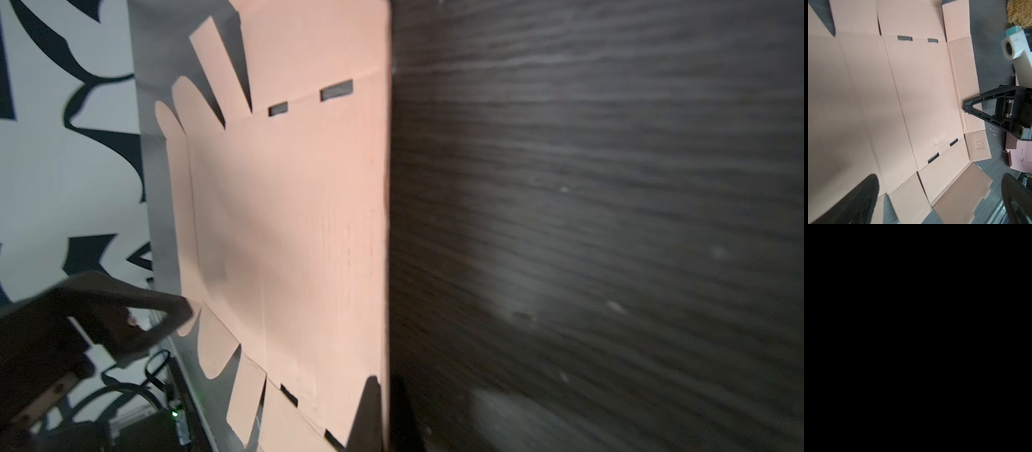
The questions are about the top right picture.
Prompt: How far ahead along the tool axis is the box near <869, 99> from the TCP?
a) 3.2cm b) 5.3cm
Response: b)

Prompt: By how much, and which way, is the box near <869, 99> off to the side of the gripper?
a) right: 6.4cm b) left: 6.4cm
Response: b)

